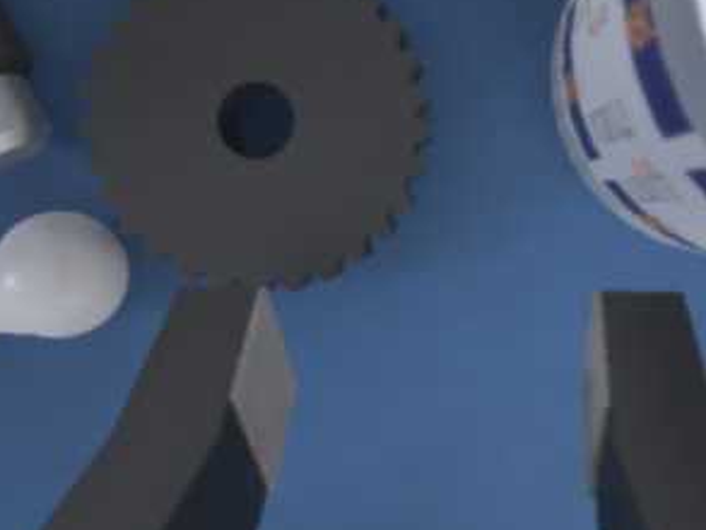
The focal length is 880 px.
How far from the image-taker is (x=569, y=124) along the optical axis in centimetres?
14.3

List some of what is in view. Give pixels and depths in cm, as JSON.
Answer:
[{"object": "gear", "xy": [203, 92], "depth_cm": 15.0}, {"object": "bulb", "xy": [22, 285], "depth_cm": 14.9}]

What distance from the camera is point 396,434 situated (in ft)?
0.545

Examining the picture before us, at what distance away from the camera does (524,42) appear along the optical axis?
15.8cm

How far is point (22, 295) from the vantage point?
15.0 cm

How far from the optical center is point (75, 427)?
173 mm

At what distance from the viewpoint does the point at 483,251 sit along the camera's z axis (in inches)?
6.36

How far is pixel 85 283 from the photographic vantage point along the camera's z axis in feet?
0.496

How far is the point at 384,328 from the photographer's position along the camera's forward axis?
165mm
